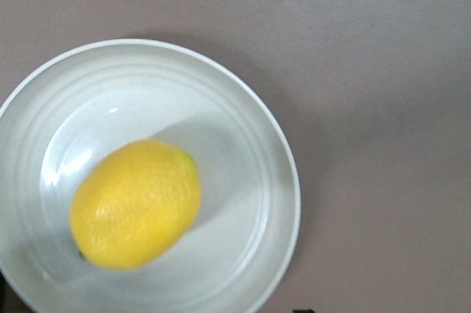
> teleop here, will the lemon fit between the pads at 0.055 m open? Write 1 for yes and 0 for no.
0
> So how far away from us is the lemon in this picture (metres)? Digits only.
0.225
